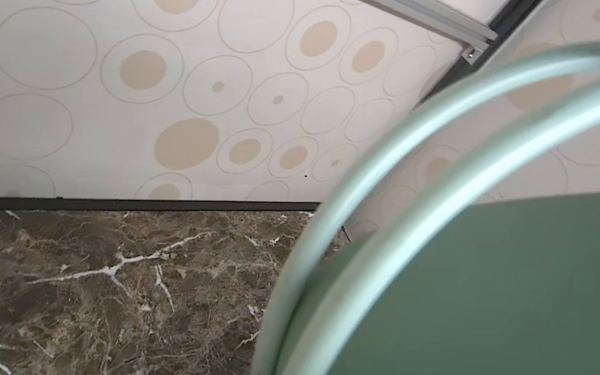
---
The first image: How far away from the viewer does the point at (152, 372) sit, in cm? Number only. 52.4
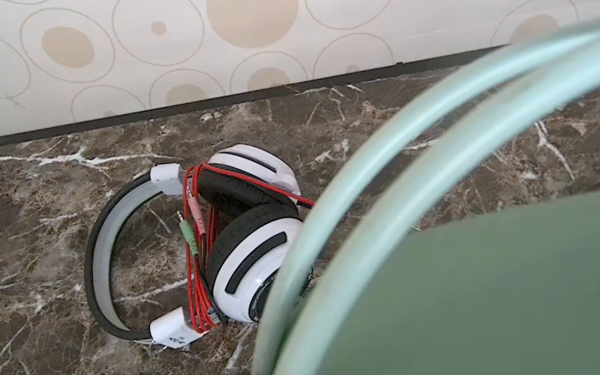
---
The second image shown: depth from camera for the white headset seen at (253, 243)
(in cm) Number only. 34.3
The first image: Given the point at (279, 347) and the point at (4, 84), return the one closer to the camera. point at (279, 347)
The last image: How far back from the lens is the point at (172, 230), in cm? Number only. 46.7
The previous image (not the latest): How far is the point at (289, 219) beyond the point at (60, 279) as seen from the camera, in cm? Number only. 32.2
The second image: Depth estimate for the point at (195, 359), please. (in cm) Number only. 40.2
